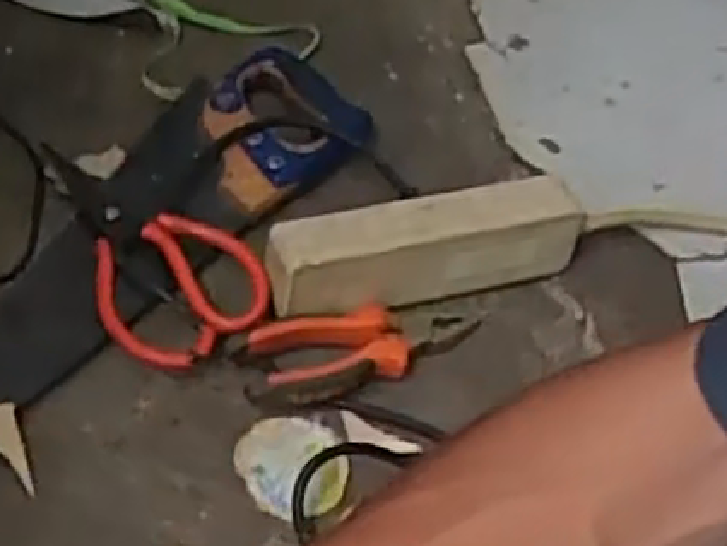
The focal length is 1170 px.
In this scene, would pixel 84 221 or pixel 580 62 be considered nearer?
pixel 84 221

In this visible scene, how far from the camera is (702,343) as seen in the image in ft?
1.331

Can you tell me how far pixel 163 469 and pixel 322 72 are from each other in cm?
35.2

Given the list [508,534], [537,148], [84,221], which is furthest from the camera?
[537,148]

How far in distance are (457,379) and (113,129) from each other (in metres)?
0.285

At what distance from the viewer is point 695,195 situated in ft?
2.798

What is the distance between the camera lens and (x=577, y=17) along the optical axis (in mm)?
969

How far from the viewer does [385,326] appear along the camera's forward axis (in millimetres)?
706

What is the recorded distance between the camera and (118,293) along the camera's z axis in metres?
0.694

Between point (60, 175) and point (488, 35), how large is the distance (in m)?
0.377

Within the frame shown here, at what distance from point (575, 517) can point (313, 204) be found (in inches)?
16.44

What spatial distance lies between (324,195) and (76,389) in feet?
0.720

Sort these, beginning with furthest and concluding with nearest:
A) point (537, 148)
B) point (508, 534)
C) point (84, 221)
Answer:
1. point (537, 148)
2. point (84, 221)
3. point (508, 534)

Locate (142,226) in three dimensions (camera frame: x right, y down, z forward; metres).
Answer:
(-0.137, -0.028, 0.715)

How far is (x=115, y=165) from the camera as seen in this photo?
76.2 centimetres

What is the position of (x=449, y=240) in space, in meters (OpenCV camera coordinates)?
(0.051, -0.020, 0.716)

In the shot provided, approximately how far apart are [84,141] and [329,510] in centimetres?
30.4

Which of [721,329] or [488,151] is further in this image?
[488,151]

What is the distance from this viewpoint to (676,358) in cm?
40.8

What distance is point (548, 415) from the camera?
40.5cm

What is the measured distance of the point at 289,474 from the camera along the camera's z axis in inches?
25.33

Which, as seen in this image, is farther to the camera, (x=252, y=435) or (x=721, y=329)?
(x=252, y=435)

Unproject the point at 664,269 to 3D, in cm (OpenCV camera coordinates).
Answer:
(19.6, -0.3, 80.2)
